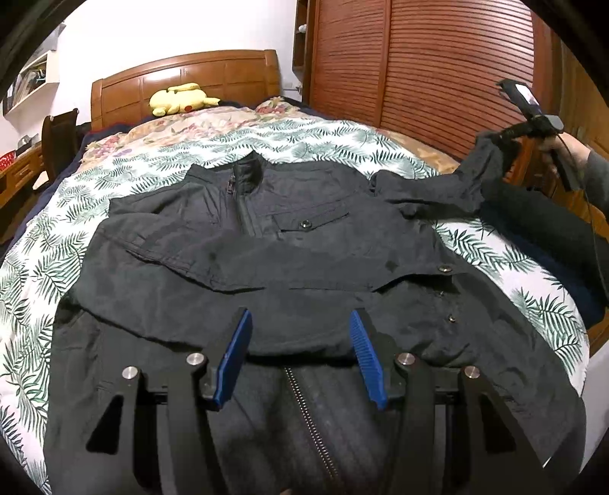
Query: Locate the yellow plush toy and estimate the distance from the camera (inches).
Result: column 179, row 98, 42.6 inches
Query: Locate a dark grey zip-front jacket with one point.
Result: column 289, row 244
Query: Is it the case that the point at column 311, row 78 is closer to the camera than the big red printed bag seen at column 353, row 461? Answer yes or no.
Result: No big red printed bag in view
